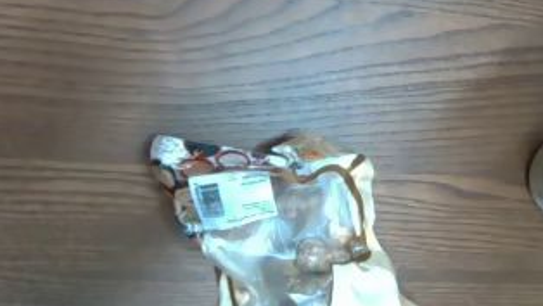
The estimated depth of the point at [222, 305] from the camera is 39 cm.
The vector from the bag at [293, 280] to the point at [234, 97] has a length of 13 cm.
Seen from the camera, the bag at [293, 280] lies at a depth of 37 cm.
The distance from the camera to the point at [199, 133] is 39 cm.
The distance between the camera and the point at [134, 204] comes out to 38 cm.
